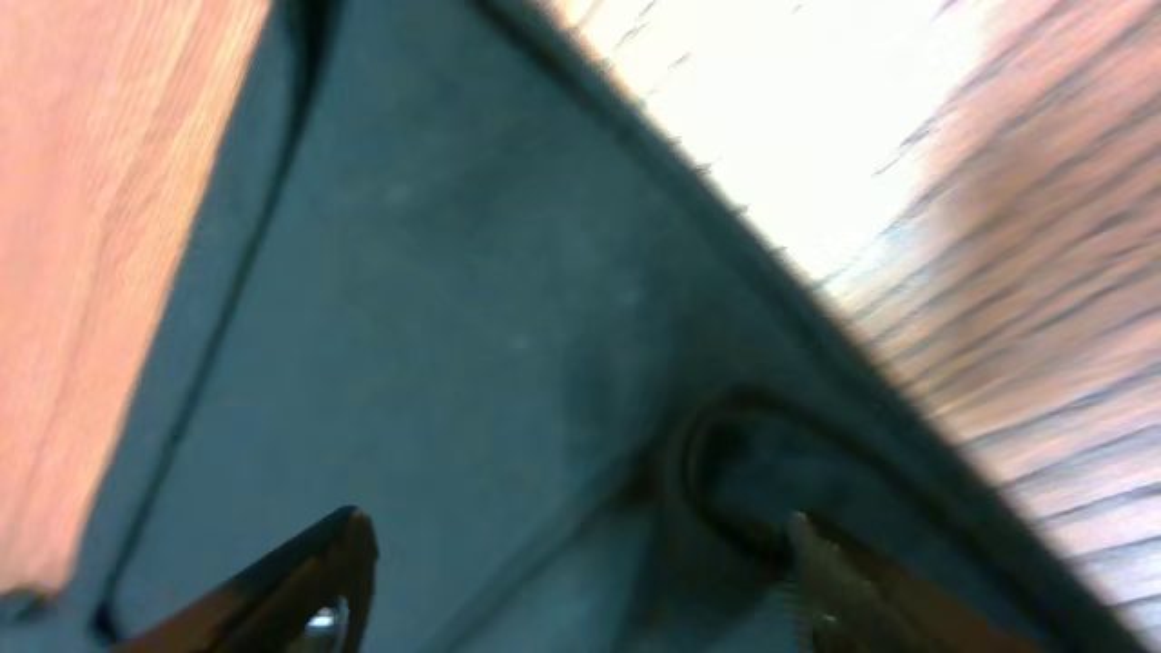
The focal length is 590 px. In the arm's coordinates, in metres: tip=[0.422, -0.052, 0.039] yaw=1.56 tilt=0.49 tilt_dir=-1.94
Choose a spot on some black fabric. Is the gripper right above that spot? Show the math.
Black fabric: at (478, 291)
Going straight down, the gripper lands at: (668, 428)
Gap right in the picture: about -0.053 m
Gap up in the picture: about 0.026 m
Picture right, in the arm's axes = (cos(yaw), sin(yaw)) = (cos(1.56), sin(1.56)) = (0.011, 1.000)
Picture up, in the arm's axes = (-sin(yaw), cos(yaw)) = (-1.000, 0.011)
Move = gap right * picture right + gap up * picture up = -0.053 * (0.011, 1.000) + 0.026 * (-1.000, 0.011) = (-0.027, -0.053) m
Target = tip + move = (0.422, -0.052) + (-0.027, -0.053) = (0.395, -0.105) m
Length of the move = sqrt((-0.027)^2 + (-0.053)^2) = 0.059 m
Lined up (within 0.02 m)? 0.059 >= 0.02, so no
